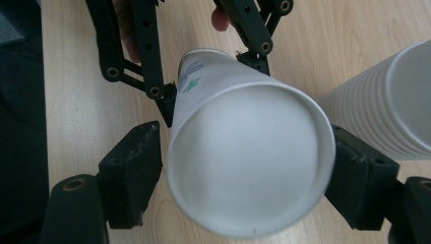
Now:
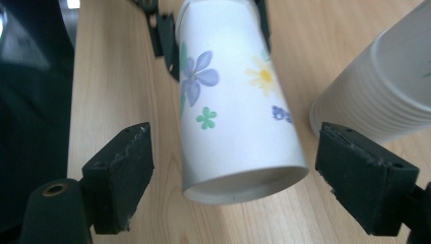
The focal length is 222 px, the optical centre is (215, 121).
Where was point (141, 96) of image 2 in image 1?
[124, 95]
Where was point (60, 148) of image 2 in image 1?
[40, 149]
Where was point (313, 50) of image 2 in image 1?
[317, 40]
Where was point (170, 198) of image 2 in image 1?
[159, 209]
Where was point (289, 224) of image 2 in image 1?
[277, 233]
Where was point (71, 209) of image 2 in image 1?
on the gripper
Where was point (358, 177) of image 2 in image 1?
on the gripper
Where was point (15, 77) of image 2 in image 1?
out of view
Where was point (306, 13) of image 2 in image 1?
out of view
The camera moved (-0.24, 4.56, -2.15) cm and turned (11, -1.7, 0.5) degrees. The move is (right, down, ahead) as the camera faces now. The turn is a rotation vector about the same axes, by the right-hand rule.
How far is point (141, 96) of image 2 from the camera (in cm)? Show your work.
Same point in image 1: (124, 95)
Lens distortion: small
Without the rotation = (124, 95) rotated by (-11, 1.7, -0.5) degrees = (132, 139)
Shift in y = 139 − 96 = 43 px
Pixels from centre = 139 − 121 = 18 px
Depth = (focal length × move down − pixels from centre × move ahead) / shift = (222 × 4.56 − 18 × (-2.15)) / 43 = (1012.32 − (-38.7)) / 43 = 1051.02 / 43 = 24.4 cm
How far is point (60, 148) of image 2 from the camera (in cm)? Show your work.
Same point in image 1: (40, 149)
Lens distortion: small
Without the rotation = (40, 149) rotated by (-11, 1.7, -0.5) degrees = (43, 194)
Shift in y = 194 − 148 = 46 px
Pixels from centre = 194 − 121 = 73 px
Depth = (focal length × move down − pixels from centre × move ahead) / shift = (222 × 4.56 − 73 × (-2.15)) / 46 = (1012.32 − (-156.95)) / 46 = 1169.27 / 46 = 25.4 cm
